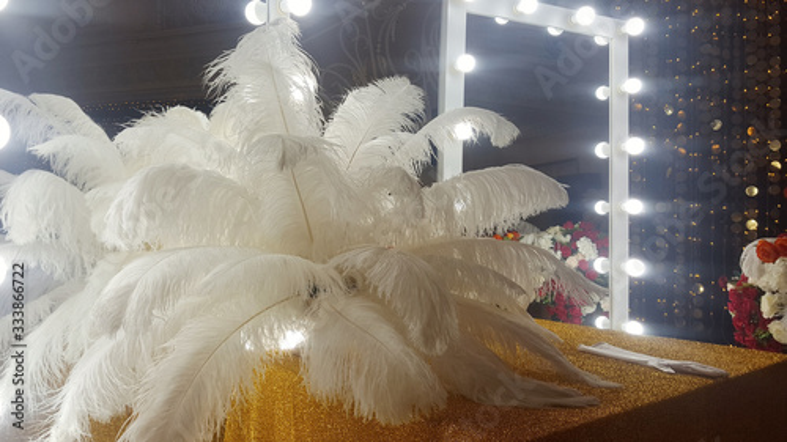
What depth would a depth sensor at the camera report for the white ostrich feather near (208, 368)? Answer in a sentence.
The camera depth at the white ostrich feather near (208, 368) is 1.74 m.
closer one? the white paper on table / the point at (280, 88)
Answer in a sentence.
For the white paper on table versus the point at (280, 88), closer to the camera is the point at (280, 88).
Estimate the camera's range to the point at (474, 221). Answer in a sentence.
The camera is separated from the point at (474, 221) by 2.16 m.
From the camera, how far is the point at (329, 225)? Answer in a sentence.
Judging by eye, the point at (329, 225) is 1.98 m from the camera.
Looking at this photo, what's the depth of the point at (479, 187)? Answer in a sentence.
The camera depth at the point at (479, 187) is 2.14 m.
Roughly how far is the white ostrich feather near (208, 368) from the white paper on table near (655, 360) in the actual scene? Answer in a sentence.
From the white ostrich feather near (208, 368) to the white paper on table near (655, 360) it is 1.12 m.
